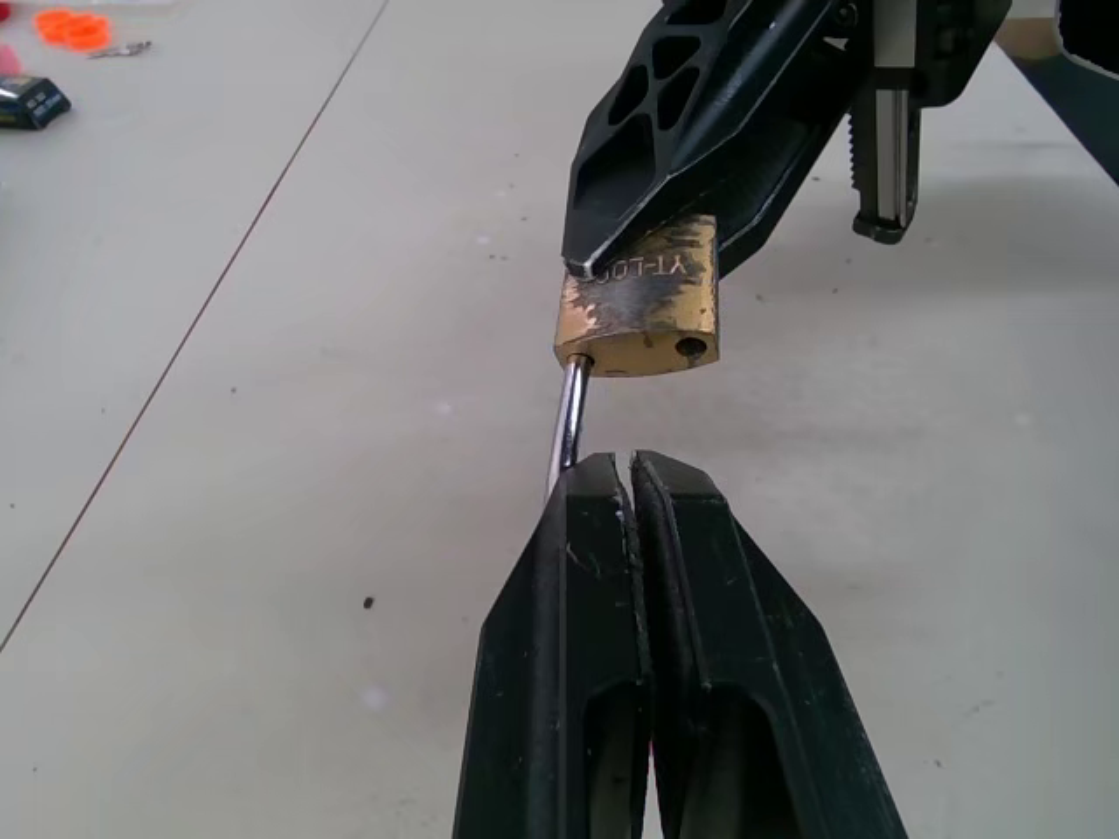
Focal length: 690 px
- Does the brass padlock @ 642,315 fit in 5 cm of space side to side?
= Yes.
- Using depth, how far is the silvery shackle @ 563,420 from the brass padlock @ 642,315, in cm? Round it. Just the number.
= 2
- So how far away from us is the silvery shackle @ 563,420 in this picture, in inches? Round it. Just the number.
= 4
